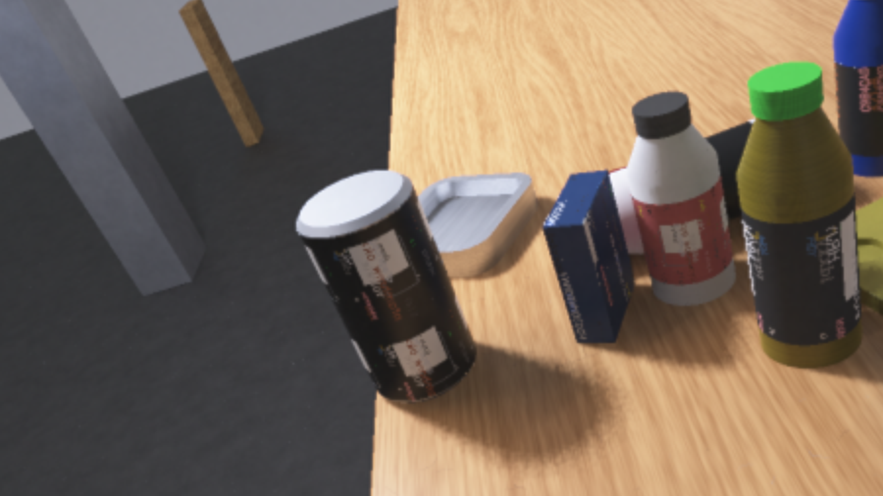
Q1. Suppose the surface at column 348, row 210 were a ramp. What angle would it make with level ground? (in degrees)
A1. 1

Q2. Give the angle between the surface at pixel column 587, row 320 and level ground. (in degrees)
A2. 90

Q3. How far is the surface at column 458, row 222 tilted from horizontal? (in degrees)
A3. 0

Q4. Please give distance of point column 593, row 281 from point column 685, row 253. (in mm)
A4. 56

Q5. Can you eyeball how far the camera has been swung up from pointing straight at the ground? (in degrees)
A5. 63

